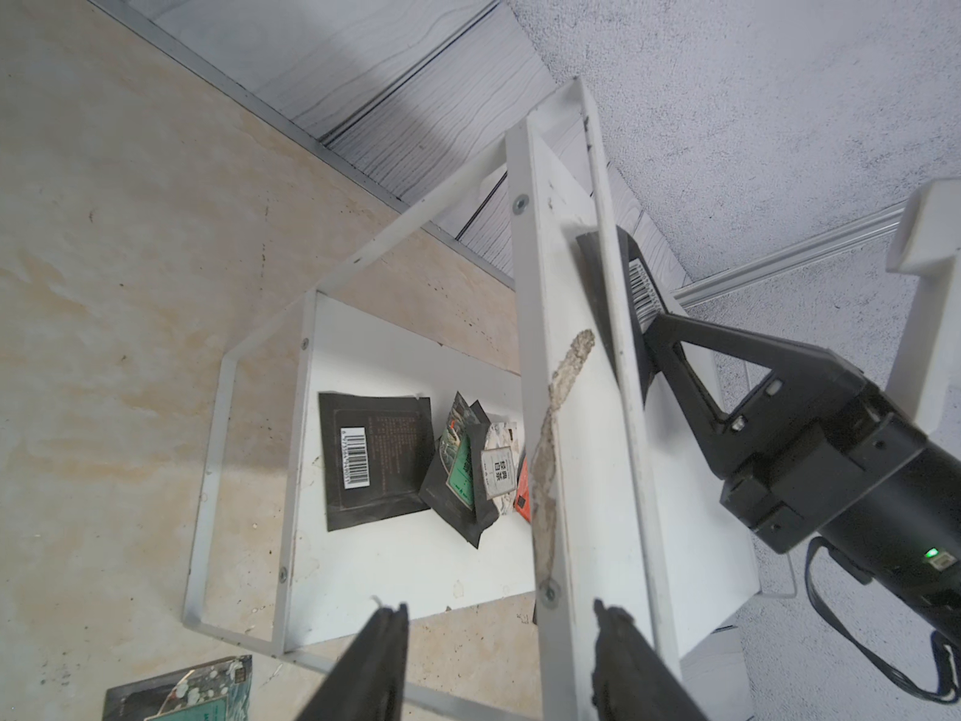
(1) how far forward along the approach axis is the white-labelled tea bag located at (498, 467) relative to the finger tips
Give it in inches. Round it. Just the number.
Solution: 9
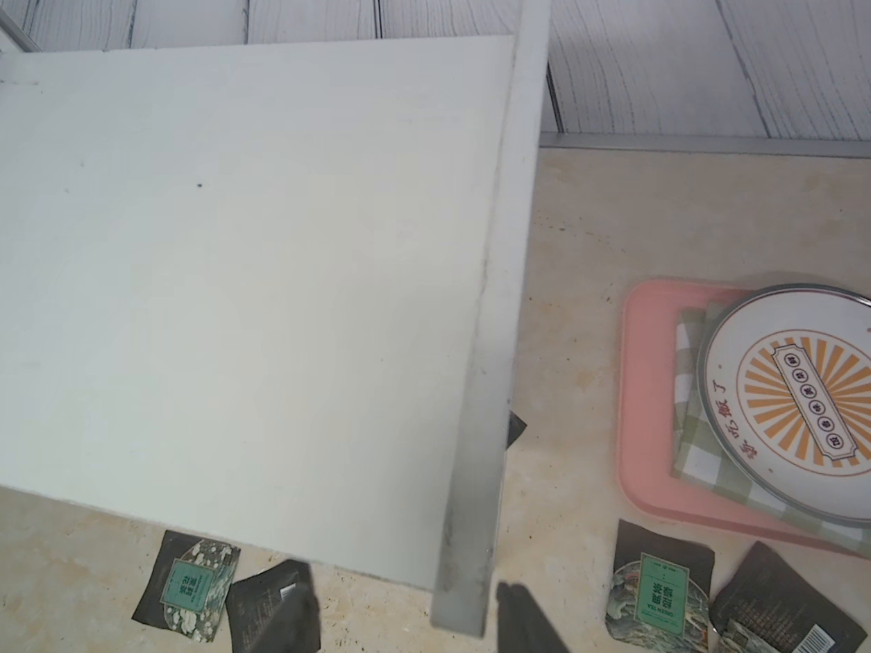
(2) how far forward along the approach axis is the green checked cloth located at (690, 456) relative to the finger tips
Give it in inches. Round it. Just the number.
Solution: 10
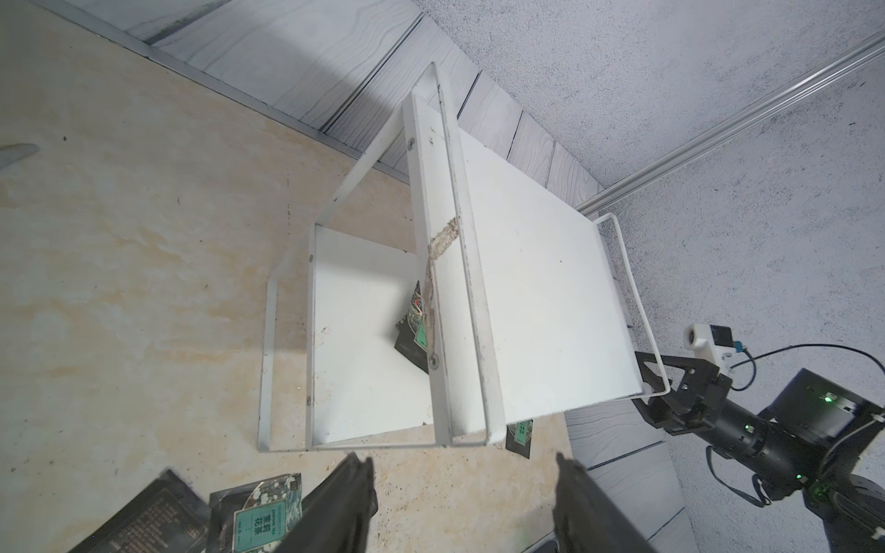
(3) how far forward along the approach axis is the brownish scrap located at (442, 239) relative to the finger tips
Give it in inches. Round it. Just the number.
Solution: 4
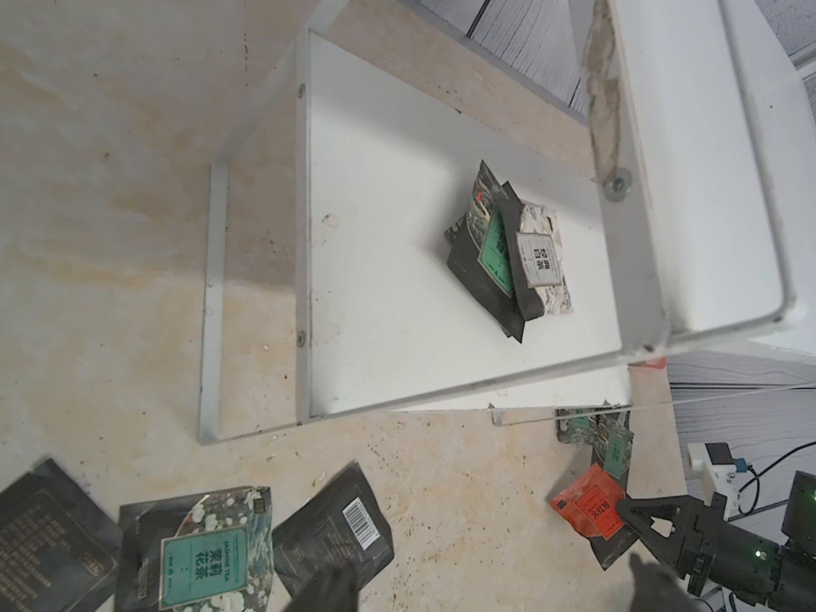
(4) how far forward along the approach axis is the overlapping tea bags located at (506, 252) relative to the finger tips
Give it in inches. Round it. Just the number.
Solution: 9
